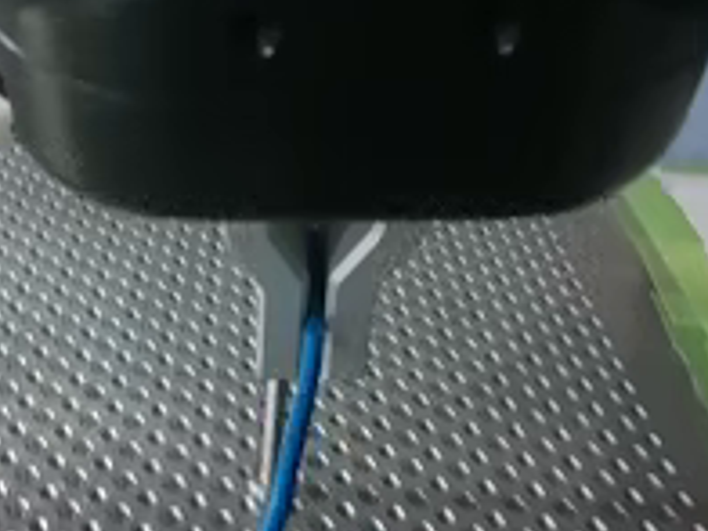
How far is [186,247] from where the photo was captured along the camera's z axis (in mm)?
621

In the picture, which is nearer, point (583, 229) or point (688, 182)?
point (583, 229)

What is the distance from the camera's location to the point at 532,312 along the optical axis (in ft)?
1.96

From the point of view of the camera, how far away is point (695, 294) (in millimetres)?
633

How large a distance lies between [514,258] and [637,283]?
0.07m

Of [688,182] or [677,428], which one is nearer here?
[677,428]

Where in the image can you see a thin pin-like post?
(269, 431)

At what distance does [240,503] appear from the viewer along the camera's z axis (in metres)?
0.44

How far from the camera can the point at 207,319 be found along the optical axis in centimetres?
55.7

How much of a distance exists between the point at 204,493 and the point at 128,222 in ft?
0.81

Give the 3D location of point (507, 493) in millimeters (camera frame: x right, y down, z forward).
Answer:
(63, 94, 461)

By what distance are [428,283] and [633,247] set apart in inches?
5.58

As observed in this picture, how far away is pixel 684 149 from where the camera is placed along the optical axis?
90.6cm

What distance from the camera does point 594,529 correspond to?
450mm

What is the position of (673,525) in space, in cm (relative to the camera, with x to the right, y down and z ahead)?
(12.7, 10.5, 45.5)

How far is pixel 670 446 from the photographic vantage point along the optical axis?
0.50 m

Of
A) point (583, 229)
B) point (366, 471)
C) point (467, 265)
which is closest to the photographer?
point (366, 471)

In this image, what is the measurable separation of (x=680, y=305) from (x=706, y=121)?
35.8cm
